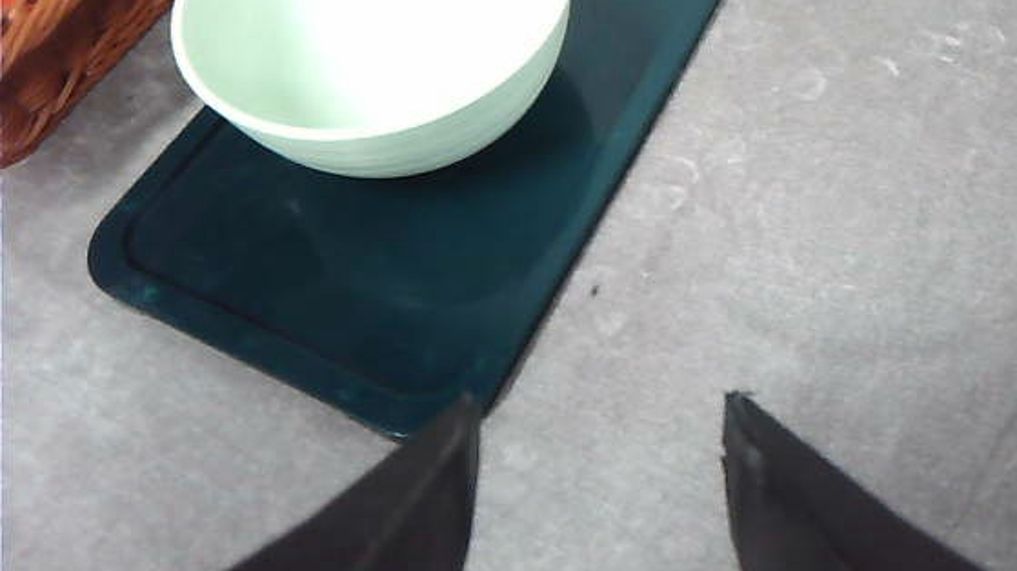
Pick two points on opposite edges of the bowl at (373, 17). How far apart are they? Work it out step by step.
Actual span: about 12.8 cm
Edge pixels: (173, 13), (568, 13)
Span in the image = 568 - 173 = 395 px
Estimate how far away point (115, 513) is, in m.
0.25
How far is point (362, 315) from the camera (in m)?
0.28
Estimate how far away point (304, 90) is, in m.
0.30
